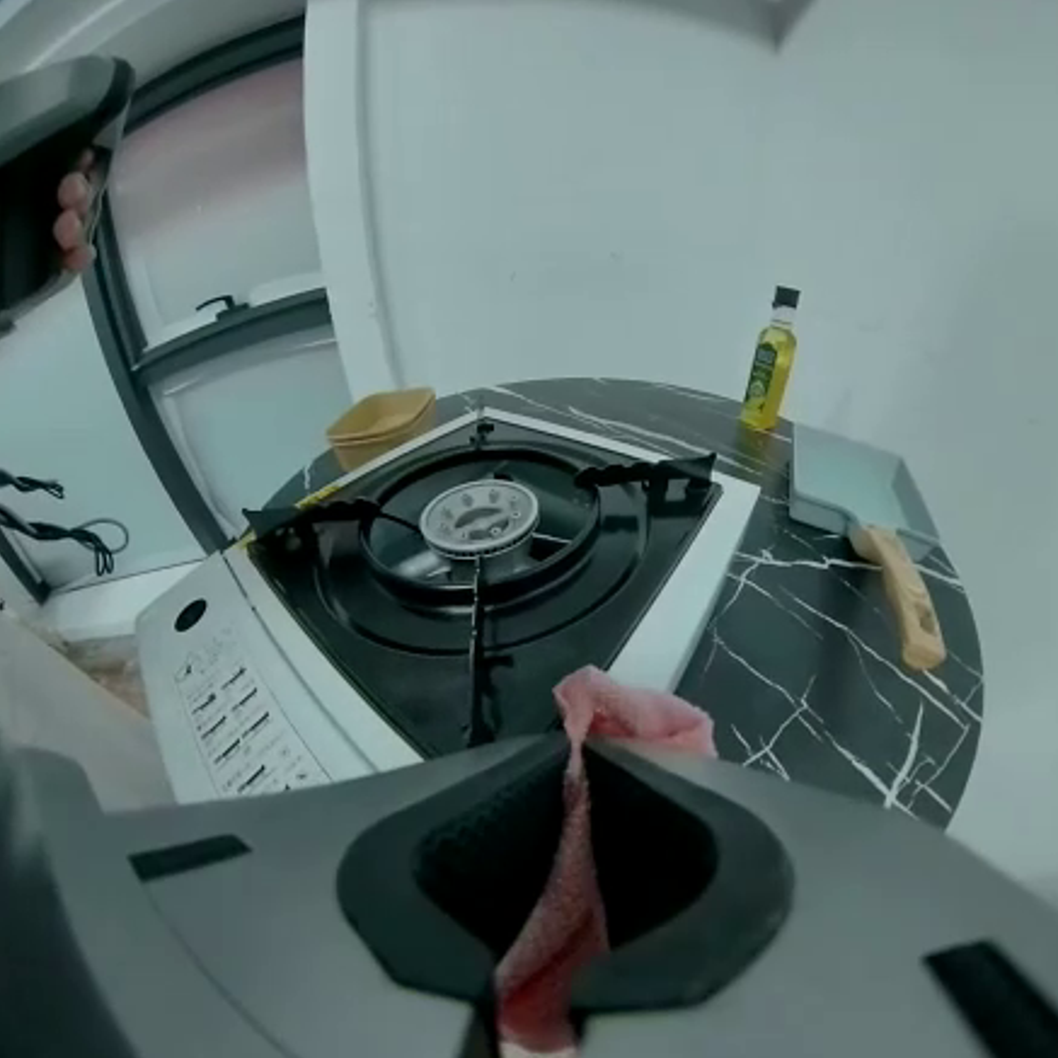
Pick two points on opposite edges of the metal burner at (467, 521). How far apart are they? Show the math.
Physical size ≈ 6.8 cm
Edges: (422, 532), (538, 506)
Size in pixels = sqrt((538 - 422)^2 + (532 - 506)^2) = 119 px
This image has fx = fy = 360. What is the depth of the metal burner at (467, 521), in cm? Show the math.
Distance = focal length * physical size / size in pixels = 360 * 6.8 / 119 = 20.6 cm
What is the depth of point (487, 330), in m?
0.782
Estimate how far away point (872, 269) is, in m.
0.485
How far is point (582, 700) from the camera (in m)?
0.113
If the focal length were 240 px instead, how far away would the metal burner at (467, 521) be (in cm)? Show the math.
Distance = focal length * physical size / size in pixels = 240 * 6.8 / 119 = 13.7 cm
